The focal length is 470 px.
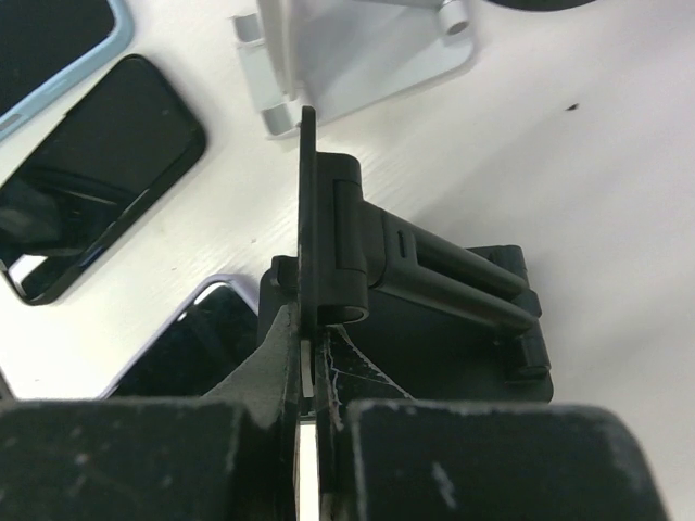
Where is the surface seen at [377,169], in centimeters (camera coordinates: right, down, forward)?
(1.4, -4.5, 23.5)

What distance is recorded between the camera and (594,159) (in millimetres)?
216

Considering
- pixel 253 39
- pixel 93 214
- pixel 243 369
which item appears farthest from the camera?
pixel 93 214

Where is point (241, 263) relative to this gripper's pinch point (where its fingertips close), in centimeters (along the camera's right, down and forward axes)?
(-4.4, -1.6, 9.7)

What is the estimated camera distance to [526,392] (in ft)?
0.67

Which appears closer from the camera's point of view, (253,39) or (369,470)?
(369,470)

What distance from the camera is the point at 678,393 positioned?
207 mm

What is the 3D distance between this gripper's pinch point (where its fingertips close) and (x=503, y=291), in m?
0.07

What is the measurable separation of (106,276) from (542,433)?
27.5cm

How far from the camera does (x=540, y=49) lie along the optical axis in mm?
222

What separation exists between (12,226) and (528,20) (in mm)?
301

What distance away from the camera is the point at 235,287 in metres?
0.24

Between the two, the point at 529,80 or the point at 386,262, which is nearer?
the point at 386,262

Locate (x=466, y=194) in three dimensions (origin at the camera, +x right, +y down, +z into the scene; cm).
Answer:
(5.6, -3.1, 22.6)

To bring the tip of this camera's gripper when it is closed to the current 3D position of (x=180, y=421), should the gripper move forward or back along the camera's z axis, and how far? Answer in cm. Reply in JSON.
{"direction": "back", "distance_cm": 11.6}

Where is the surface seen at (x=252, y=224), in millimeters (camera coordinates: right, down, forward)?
(-51, -19, 246)

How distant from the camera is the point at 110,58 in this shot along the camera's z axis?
26.4cm

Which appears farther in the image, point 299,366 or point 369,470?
point 299,366

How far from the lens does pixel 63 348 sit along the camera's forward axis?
0.27 meters

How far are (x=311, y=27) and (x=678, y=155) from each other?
180 mm

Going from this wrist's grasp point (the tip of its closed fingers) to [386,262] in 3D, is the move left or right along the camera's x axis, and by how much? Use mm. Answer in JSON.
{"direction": "right", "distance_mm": 22}

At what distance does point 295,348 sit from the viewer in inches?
4.05

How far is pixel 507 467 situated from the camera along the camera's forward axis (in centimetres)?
3.2

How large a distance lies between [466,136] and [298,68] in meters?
0.09

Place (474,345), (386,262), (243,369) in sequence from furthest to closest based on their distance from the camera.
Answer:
(474,345) → (386,262) → (243,369)

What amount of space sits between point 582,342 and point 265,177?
170 mm

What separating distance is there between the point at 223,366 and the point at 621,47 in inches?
9.40
